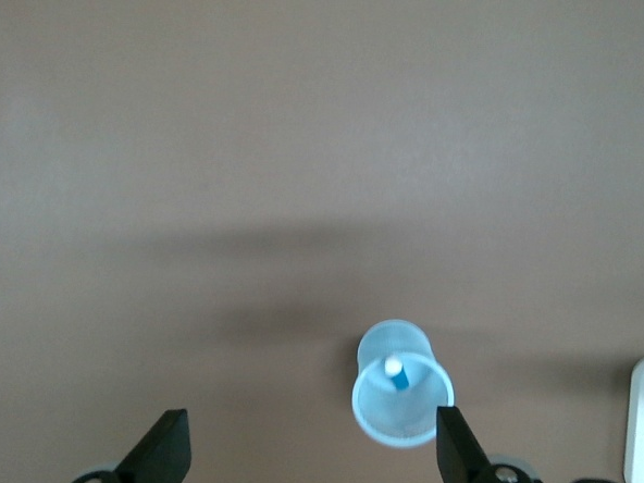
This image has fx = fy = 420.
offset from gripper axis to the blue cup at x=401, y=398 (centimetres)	right by 8 / down by 12
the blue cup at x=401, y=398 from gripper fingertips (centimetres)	31
